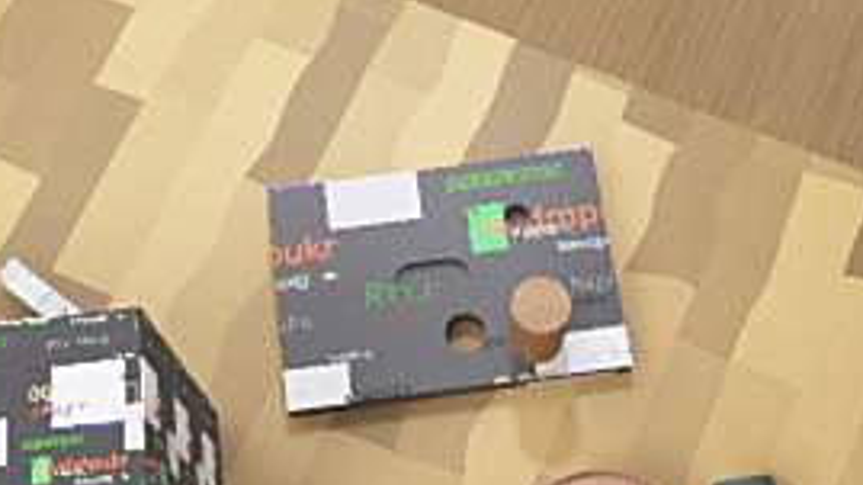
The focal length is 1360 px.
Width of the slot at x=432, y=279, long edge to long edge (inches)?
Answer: 0.8 in
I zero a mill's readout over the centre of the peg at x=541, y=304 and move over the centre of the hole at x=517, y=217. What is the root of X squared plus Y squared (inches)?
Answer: 2.7 in
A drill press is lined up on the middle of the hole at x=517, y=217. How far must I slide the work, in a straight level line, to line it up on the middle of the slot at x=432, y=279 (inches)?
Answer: 2.3 in
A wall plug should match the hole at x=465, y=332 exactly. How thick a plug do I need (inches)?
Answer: 0.8 in
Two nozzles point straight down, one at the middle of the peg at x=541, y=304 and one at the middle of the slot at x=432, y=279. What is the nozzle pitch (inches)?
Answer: 2.5 in
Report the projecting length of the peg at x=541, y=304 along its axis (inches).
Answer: 2.1 in
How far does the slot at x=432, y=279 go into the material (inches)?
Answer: 0.2 in
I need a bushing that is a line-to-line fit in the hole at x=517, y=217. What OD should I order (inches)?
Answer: 0.6 in
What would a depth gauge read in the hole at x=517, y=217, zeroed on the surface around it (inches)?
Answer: 0.3 in
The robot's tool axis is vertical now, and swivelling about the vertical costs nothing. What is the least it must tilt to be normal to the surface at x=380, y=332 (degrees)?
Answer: 0°
